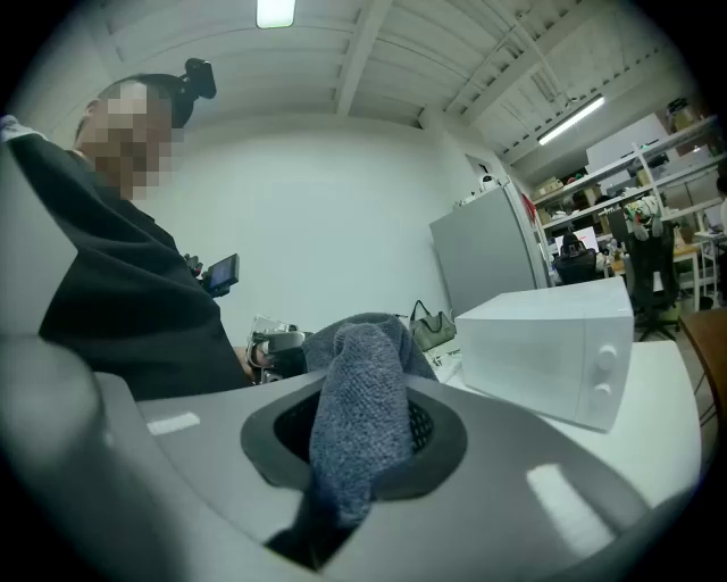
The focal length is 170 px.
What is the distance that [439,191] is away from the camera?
1.27m

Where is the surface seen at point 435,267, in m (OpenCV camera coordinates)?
(0.515, -0.135, 1.136)

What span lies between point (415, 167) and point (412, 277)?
3.167 feet

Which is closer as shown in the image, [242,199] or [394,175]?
[242,199]

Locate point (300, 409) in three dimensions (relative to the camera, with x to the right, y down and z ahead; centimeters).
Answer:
(-2.8, 5.7, 6.7)

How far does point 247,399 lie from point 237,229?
3.400ft

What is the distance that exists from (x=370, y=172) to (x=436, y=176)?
65.3 centimetres

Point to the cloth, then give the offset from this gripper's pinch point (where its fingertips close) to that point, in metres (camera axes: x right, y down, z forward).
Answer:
[359, 420], offset (0.006, 0.002, -0.045)

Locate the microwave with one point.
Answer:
(557, 347)

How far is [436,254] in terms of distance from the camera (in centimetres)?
115.6

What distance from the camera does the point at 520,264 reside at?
624 mm

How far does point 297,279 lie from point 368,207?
0.63 m

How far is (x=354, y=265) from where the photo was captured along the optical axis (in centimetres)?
96.9

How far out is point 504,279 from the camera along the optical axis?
70.4 centimetres

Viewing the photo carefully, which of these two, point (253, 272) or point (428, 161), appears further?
point (428, 161)

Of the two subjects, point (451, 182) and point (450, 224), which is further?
point (451, 182)

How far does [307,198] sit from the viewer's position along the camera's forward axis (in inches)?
36.88

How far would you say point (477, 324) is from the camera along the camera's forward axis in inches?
16.61

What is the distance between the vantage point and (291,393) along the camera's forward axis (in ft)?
0.23
